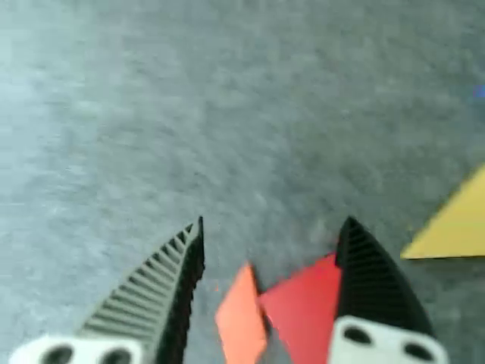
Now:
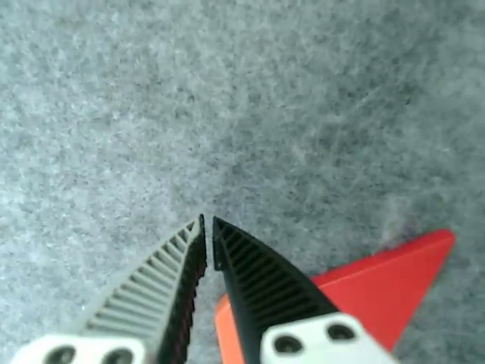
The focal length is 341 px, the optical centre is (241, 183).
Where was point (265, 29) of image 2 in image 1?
[236, 137]
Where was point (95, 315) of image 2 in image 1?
on the gripper
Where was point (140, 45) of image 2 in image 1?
[174, 153]
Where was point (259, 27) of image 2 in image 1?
[233, 136]
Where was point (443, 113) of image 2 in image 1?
[343, 167]
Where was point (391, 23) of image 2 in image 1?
[302, 125]
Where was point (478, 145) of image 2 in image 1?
[371, 182]
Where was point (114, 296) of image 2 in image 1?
on the gripper
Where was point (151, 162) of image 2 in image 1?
[180, 215]
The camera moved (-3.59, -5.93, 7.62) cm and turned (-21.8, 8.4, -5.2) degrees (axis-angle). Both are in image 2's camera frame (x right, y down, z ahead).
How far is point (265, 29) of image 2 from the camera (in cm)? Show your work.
In image 1: (236, 137)
Lens distortion: small
Corrected for the turn = (236, 137) rotated by (21.8, -8.4, 5.2) degrees = (192, -14)
Shift in x = 192 - 265 = -73 px
Pixels from centre = 192 - 241 = -49 px
Depth = (focal length * move right - pixels from centre * move ahead) / shift = (341 * (-3.59) - (-49) * 7.62) / (-73) = (-1224.19 - (-373.38)) / (-73) = -850.81 / (-73) = 11.7 cm
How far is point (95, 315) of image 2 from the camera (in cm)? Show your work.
In image 1: it moves with the camera, so can't triangulate
Depth by eye ~ 8.2 cm
